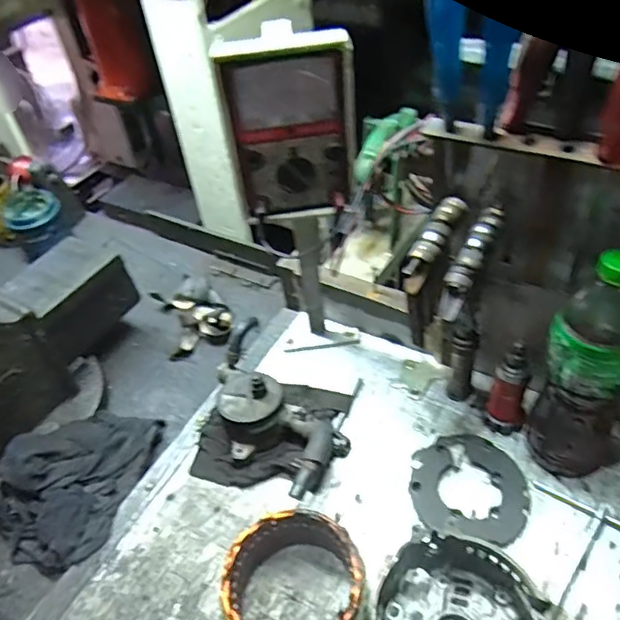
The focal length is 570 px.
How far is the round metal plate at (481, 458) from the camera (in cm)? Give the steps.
Endpoints: (408, 488), (528, 488)
Actual size ≈ 13.0 cm
Size in pixels = 528 − 408 = 120 px
Depth = focal length × actual size ÷ size in pixels = 570 × 13.0 ÷ 120 = 61.8 cm
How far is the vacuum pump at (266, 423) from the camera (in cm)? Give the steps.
Endpoints: (223, 365), (345, 455)
Actual size ≈ 18.1 cm
Size in pixels = √((345 − 223)² + (455 − 365)²) = 152 px
Depth = focal length × actual size ÷ size in pixels = 570 × 18.1 ÷ 152 = 67.9 cm
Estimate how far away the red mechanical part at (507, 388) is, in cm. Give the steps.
Endpoints: (517, 341), (503, 434)
Actual size ≈ 10.4 cm
Size in pixels = √((517 − 503)² + (434 − 341)²) = 94 px
Depth = focal length × actual size ÷ size in pixels = 570 × 10.4 ÷ 94 = 63.1 cm
